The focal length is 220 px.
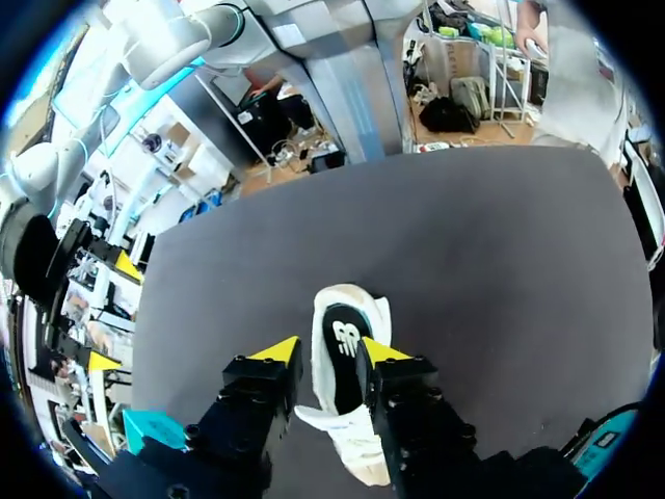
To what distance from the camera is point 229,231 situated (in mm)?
528

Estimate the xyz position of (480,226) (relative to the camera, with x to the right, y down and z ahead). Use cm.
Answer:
(25.1, -4.8, 30.5)

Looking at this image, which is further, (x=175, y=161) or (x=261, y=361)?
(x=175, y=161)

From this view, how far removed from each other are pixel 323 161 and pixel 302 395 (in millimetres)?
1145

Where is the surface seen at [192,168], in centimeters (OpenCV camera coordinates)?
(-120.5, -75.1, 154.2)

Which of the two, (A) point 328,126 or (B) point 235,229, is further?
(A) point 328,126

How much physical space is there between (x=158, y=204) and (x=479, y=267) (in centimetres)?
435.6

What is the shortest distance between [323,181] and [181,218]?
218.9cm

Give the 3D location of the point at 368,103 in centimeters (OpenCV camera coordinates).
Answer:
(11.6, -46.5, 55.3)

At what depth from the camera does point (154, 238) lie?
2.289 meters

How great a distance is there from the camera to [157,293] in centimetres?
57.3

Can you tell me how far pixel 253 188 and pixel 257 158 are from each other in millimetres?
363

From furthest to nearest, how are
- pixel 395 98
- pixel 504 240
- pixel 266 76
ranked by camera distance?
pixel 266 76 > pixel 395 98 > pixel 504 240

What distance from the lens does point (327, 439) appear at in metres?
0.252

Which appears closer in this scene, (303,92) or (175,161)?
(303,92)

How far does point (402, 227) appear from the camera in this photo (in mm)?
358

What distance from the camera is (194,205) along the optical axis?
1.907 metres

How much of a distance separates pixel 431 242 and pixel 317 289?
8.08 inches

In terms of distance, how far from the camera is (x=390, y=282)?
0.329m

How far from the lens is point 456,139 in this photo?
50.72 inches

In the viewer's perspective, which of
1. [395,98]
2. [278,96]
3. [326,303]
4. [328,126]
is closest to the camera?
[326,303]

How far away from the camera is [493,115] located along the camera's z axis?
119.0cm

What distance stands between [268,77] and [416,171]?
2154 millimetres
